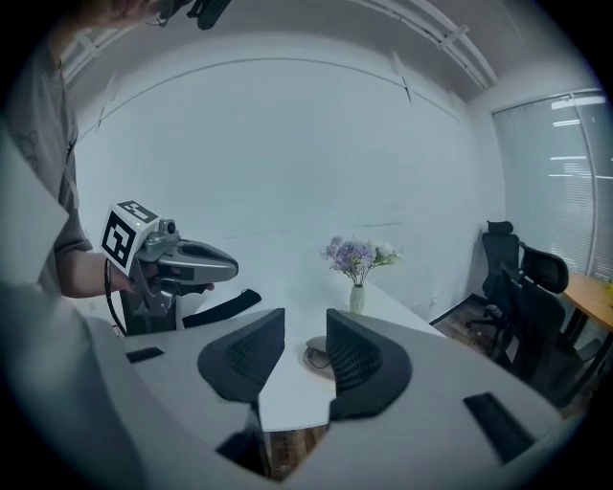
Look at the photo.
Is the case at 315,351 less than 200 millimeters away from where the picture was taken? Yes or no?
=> No
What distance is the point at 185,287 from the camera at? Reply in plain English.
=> Around 159 millimeters.
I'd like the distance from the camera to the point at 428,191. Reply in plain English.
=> That's 842 millimeters.
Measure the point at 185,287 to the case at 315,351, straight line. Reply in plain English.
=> The distance is about 346 millimeters.
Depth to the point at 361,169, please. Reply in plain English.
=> 715 millimeters or so.
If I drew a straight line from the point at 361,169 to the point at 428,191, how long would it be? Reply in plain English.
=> Roughly 601 millimeters.
